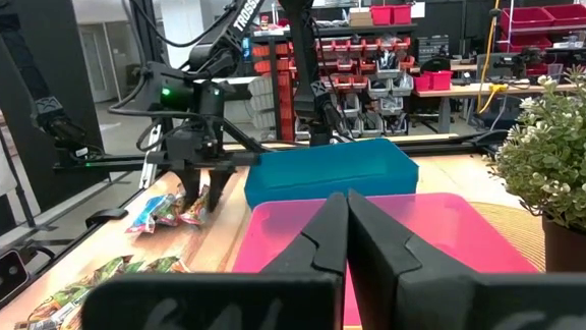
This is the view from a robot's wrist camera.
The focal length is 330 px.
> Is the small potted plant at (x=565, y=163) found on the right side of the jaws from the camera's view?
Yes
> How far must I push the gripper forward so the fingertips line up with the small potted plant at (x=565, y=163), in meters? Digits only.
0.155
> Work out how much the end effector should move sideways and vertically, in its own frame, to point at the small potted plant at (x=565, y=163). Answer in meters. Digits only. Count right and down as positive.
0.201, 0.052
